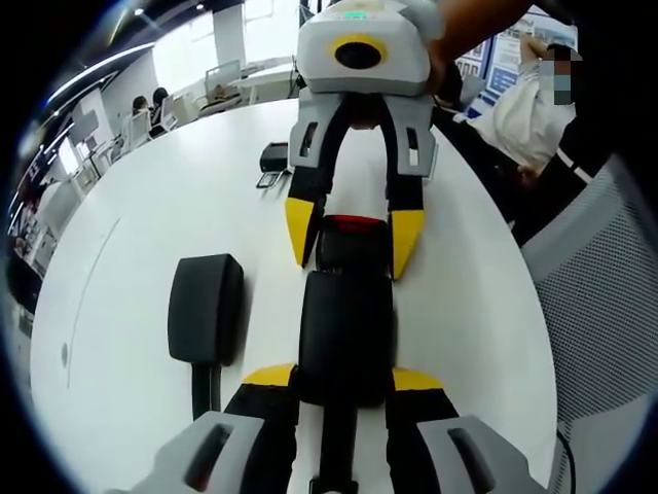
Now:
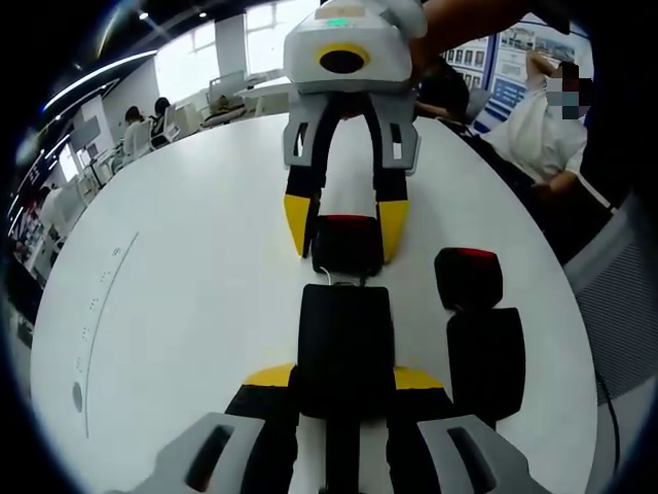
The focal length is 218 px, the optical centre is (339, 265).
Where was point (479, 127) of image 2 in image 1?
[473, 113]
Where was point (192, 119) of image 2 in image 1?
[190, 109]
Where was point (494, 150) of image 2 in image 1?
[479, 135]
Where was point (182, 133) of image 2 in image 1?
[179, 122]
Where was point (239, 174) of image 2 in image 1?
[196, 165]
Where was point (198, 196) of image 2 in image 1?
[164, 185]
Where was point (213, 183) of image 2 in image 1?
[176, 174]
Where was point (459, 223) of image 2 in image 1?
[374, 196]
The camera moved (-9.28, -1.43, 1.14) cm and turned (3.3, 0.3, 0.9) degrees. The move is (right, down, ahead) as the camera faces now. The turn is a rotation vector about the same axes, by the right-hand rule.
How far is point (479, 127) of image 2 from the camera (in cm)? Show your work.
Same point in image 1: (473, 113)
Lens distortion: too large to triangulate
Depth ≈ 126.0 cm
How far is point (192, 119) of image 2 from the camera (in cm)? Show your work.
Same point in image 1: (190, 109)
Lens distortion: too large to triangulate
Depth ≈ 250.9 cm
